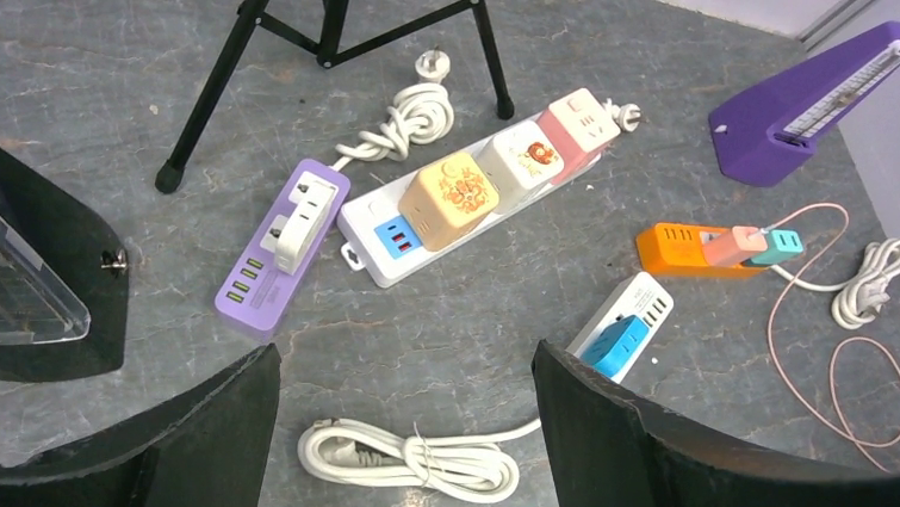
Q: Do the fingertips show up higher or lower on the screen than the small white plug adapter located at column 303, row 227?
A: In the photo, the fingertips appear lower than the small white plug adapter located at column 303, row 227.
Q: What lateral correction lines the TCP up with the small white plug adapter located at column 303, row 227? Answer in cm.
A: 7.6 centimeters left, more or less.
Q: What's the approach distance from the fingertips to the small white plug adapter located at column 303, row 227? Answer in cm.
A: About 18.4 centimeters along the axis.
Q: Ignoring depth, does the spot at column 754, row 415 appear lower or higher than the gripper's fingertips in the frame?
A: In the frame, the spot at column 754, row 415 appears lower than the gripper's fingertips.
